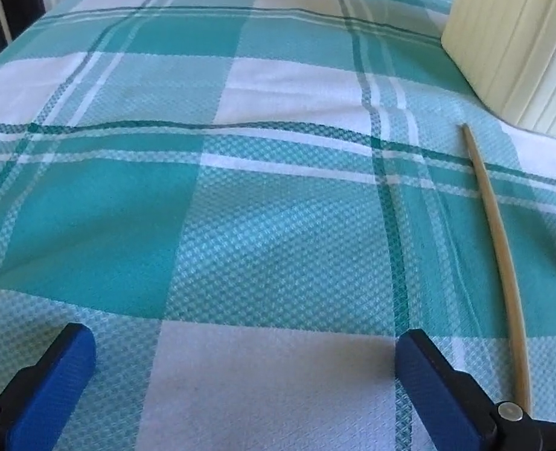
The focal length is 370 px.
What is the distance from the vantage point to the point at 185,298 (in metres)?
0.118

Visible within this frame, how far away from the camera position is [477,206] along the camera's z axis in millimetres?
159

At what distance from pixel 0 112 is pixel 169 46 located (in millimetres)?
117

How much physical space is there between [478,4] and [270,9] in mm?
165

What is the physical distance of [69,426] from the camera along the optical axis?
8.7 cm

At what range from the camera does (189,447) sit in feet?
0.295

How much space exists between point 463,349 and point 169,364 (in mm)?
100

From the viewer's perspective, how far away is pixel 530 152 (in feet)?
0.639

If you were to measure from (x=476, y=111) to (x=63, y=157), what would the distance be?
23.9 cm

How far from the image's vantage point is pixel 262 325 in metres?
0.116

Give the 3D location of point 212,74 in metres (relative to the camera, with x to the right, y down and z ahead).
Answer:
(-0.036, -0.087, 0.199)

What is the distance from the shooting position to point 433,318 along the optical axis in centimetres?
12.3

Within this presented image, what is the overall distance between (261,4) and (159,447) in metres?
0.316

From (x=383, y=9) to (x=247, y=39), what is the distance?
165 millimetres

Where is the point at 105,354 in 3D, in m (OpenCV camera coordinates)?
(-0.053, 0.041, 0.103)

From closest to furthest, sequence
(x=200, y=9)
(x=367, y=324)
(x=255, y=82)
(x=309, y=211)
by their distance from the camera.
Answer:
(x=367, y=324) → (x=309, y=211) → (x=255, y=82) → (x=200, y=9)

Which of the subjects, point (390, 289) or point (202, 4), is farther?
point (202, 4)

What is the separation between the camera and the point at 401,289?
128 mm

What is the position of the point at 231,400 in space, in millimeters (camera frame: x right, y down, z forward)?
(-13, 51, 100)

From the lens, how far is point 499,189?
16.9 cm

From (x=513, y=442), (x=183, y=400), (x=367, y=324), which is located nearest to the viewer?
(x=513, y=442)

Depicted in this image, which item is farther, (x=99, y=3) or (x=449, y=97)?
(x=99, y=3)

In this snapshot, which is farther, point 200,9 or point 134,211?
point 200,9
